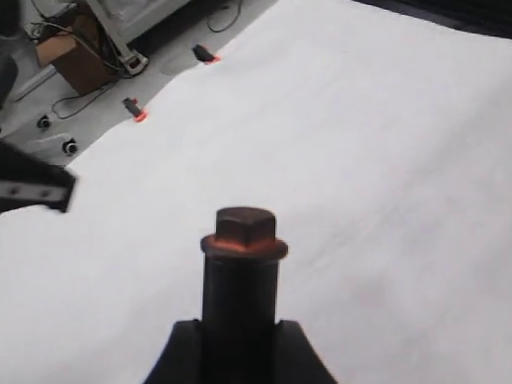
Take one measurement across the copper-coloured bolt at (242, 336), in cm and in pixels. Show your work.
True size ~ 1.5 cm
Opposite edges: (203, 336), (270, 336)
Size in pixels = 270 - 203 = 67 px
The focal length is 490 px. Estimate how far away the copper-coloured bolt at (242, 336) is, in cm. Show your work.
Depth = focal length * true size / size in pixels = 490 * 1.5 / 67 = 11.0 cm
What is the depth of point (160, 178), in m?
0.554
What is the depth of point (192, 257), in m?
0.461
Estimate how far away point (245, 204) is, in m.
0.473
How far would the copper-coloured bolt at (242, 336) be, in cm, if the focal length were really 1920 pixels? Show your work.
Depth = focal length * true size / size in pixels = 1920 * 1.5 / 67 = 43.0 cm
